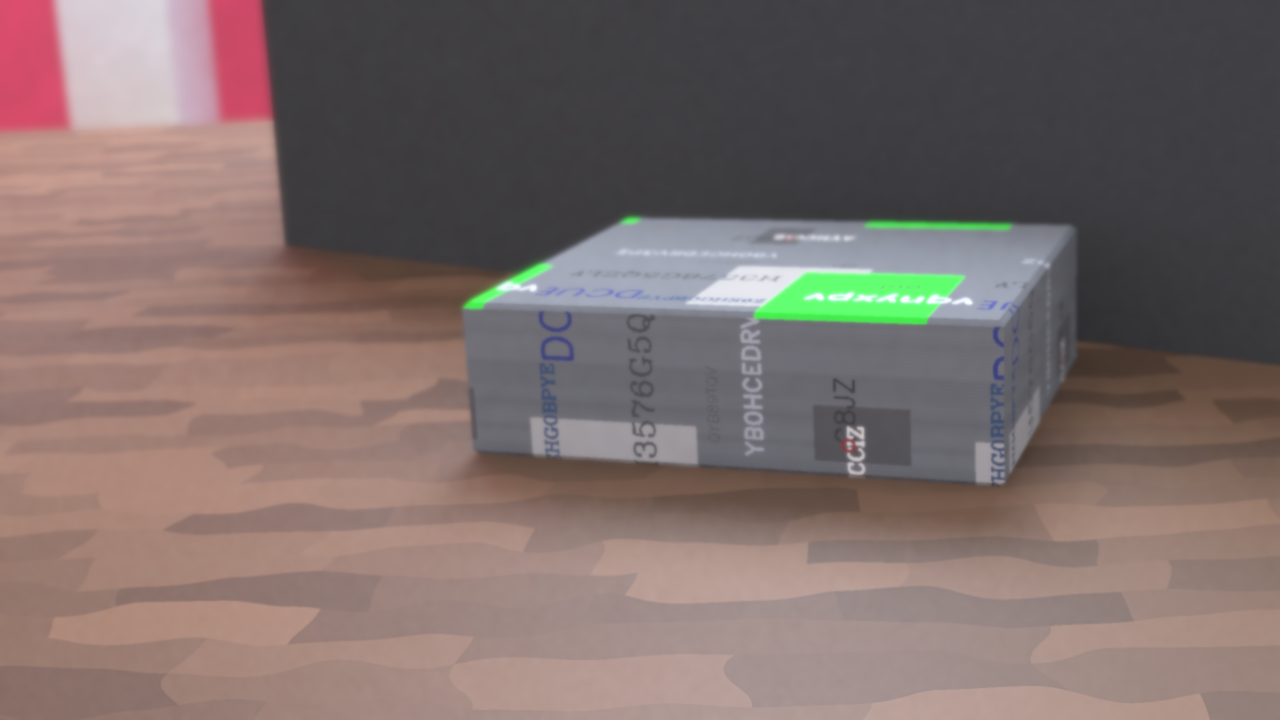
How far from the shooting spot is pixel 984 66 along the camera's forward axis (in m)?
0.356

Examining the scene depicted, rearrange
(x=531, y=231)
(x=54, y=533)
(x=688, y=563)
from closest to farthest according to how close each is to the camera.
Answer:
(x=688, y=563), (x=54, y=533), (x=531, y=231)

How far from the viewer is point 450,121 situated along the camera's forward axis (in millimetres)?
446

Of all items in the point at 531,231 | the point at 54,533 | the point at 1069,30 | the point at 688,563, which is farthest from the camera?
the point at 531,231

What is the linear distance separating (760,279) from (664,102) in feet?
0.355

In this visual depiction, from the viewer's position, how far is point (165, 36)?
10.770ft

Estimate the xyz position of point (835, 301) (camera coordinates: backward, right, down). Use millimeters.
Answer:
(-288, 30, -9)

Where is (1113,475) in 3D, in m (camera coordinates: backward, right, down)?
(-0.281, 0.070, 0.017)

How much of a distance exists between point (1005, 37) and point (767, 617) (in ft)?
0.516

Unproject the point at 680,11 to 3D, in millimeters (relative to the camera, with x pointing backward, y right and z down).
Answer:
(-397, 8, -72)

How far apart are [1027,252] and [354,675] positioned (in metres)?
0.145

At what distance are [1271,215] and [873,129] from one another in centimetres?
8.0

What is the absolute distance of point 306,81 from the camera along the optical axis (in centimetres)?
47.4

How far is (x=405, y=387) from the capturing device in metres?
0.350

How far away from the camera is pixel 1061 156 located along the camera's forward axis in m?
0.350

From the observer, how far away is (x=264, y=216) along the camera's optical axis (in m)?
0.538

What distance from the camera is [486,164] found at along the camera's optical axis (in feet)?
1.449

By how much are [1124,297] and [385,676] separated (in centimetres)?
17.9

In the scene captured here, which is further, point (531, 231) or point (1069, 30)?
point (531, 231)

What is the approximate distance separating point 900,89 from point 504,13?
103 mm

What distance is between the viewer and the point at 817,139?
0.383 m

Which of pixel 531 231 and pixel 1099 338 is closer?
pixel 1099 338

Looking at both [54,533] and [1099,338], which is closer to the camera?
[54,533]
